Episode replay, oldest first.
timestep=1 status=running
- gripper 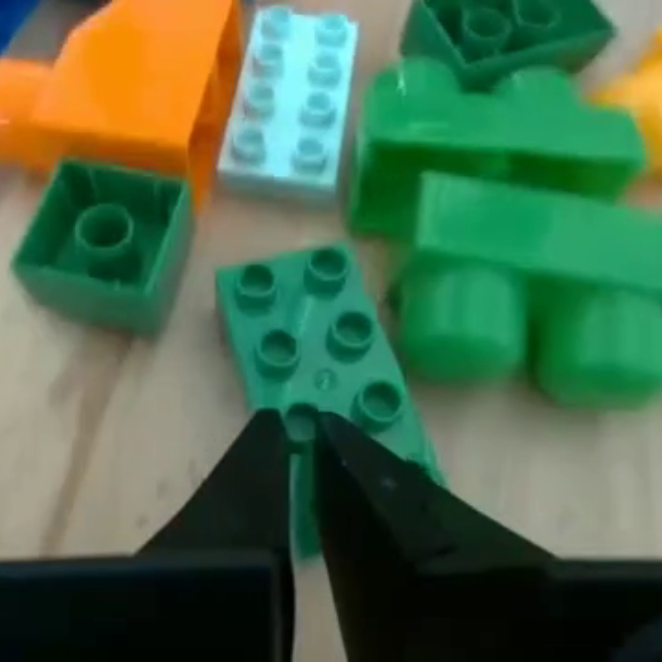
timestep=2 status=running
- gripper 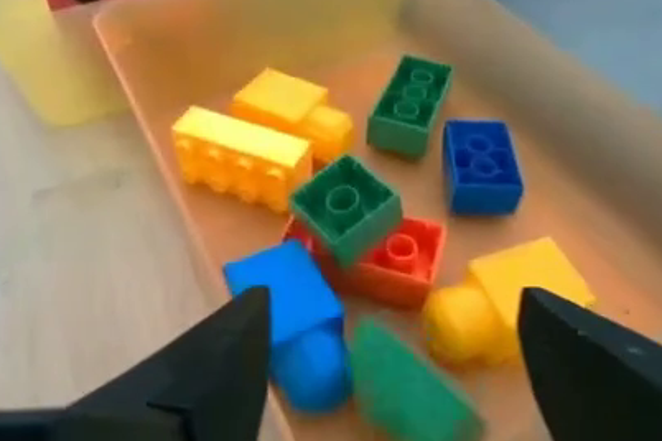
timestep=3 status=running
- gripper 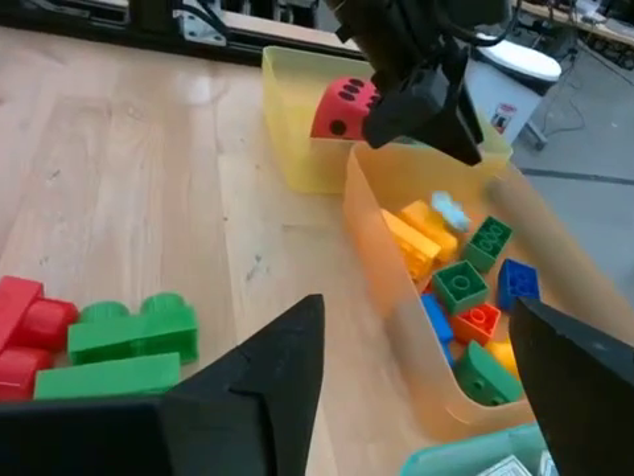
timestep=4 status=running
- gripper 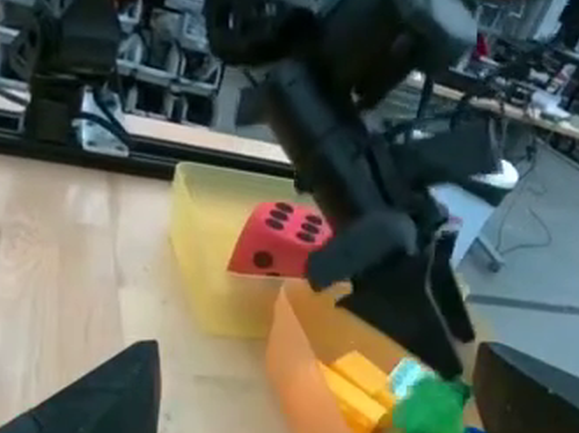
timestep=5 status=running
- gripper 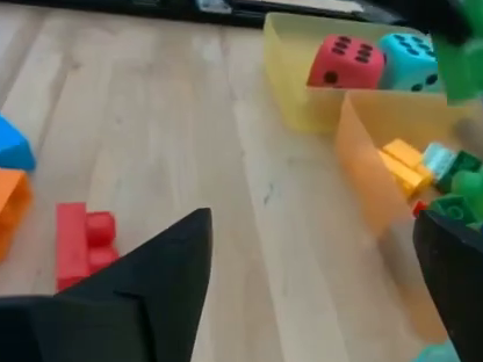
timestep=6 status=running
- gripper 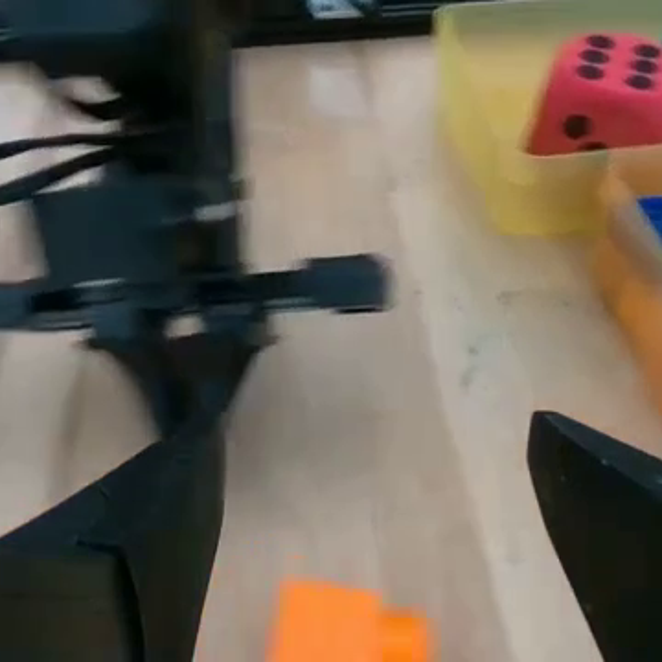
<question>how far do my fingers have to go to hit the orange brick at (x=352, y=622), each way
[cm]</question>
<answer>0.1 centimetres left, 12.3 centimetres down, 7.5 centimetres forward</answer>
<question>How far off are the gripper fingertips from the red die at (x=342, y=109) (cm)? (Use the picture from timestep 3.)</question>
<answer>33.1 centimetres</answer>
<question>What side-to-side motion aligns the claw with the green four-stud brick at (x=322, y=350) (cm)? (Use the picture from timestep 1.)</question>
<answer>0.5 centimetres right</answer>
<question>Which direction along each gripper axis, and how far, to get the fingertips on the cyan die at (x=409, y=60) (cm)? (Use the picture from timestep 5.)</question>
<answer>14.5 centimetres right, 0.9 centimetres up, 38.2 centimetres forward</answer>
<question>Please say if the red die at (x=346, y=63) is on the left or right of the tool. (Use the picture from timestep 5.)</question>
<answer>right</answer>
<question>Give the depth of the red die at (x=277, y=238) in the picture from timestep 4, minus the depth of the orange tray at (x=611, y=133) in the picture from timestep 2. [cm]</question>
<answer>22.1 centimetres</answer>
